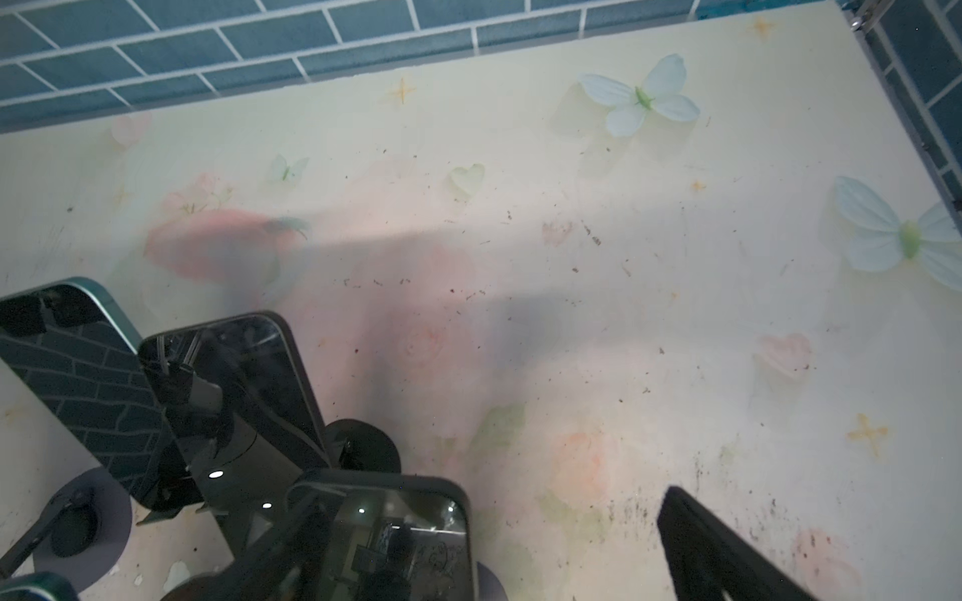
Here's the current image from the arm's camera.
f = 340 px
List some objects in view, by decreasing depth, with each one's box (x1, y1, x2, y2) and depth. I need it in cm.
1. round black phone stand: [323, 419, 401, 474], 26.8 cm
2. black smartphone: [138, 312, 330, 553], 16.6 cm

